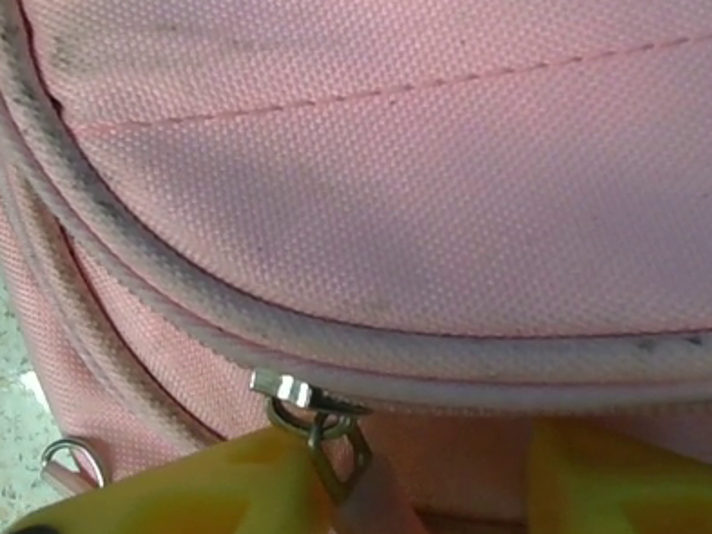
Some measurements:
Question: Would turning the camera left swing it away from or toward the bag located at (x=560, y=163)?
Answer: Away from

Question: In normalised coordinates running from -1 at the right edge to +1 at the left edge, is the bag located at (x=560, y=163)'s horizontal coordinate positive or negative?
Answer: Negative

